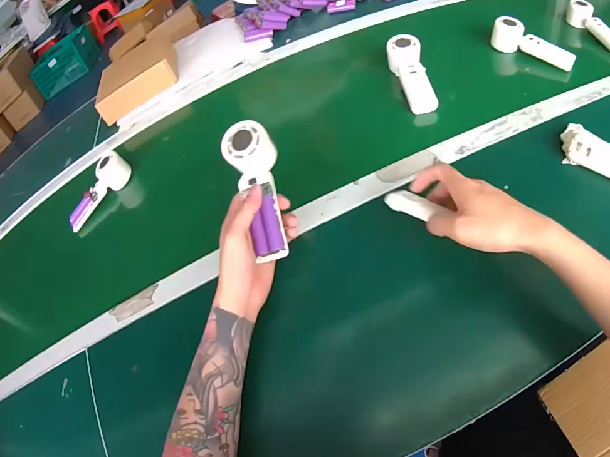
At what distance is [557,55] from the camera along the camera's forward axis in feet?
1.769

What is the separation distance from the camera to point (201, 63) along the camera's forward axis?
81.6 centimetres

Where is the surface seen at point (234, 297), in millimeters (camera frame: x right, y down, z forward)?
(-78, 72, 408)

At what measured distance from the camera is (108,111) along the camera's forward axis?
0.792 m

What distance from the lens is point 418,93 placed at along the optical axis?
0.566 meters

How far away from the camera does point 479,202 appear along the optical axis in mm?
328

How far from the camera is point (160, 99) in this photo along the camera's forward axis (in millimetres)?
797

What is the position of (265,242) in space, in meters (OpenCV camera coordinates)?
(-0.046, 0.016, 0.446)

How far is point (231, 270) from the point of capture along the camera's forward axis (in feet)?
1.324

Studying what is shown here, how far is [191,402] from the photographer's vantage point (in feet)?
1.165

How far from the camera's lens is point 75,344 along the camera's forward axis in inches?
20.51

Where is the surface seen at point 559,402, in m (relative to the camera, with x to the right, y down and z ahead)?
(0.295, 0.217, 0.357)
